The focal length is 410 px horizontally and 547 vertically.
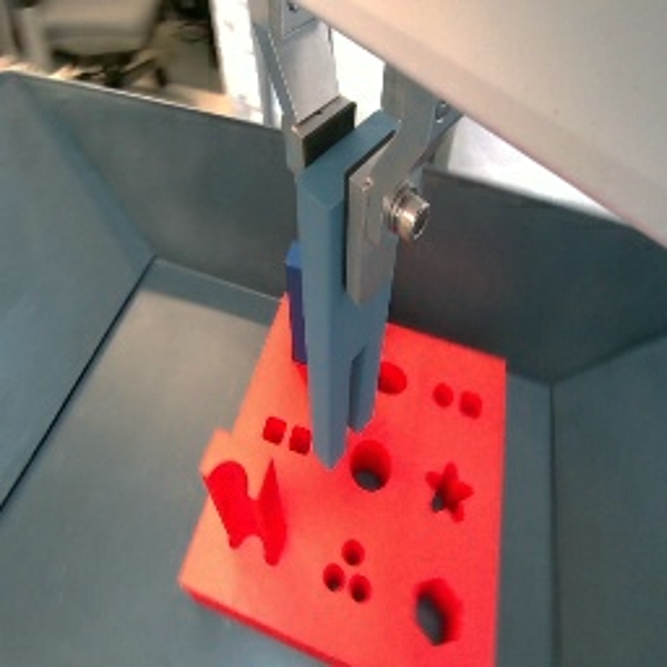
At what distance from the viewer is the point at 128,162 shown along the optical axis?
456 mm

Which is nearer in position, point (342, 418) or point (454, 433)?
point (342, 418)

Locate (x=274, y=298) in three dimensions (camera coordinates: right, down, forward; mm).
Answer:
(-61, -32, 490)

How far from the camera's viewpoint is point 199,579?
30.2 centimetres

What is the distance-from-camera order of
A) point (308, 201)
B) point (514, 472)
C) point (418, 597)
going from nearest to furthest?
point (308, 201)
point (418, 597)
point (514, 472)

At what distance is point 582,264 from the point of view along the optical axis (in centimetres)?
36.3

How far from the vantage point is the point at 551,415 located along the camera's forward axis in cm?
42.3

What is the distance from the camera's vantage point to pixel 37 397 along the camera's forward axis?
0.404 m

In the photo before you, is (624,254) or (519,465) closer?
(624,254)

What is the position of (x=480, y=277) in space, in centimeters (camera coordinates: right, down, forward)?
(15.4, -4.2, 40.4)

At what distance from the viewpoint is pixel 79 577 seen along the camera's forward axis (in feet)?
1.140

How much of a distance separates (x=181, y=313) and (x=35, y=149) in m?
0.201

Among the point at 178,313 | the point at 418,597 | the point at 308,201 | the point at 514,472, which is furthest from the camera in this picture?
the point at 178,313

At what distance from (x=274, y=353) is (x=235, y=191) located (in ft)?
0.469

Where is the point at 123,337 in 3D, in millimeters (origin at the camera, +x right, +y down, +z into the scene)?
(-231, 3, 462)

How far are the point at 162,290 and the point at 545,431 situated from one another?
447 millimetres

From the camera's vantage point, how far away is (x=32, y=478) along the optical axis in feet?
1.269

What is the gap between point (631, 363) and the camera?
37.7cm

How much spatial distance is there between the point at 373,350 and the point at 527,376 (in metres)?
0.307

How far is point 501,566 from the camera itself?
0.355 metres

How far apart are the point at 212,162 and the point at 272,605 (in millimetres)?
324

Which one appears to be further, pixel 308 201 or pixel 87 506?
pixel 87 506

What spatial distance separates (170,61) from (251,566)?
2.416m
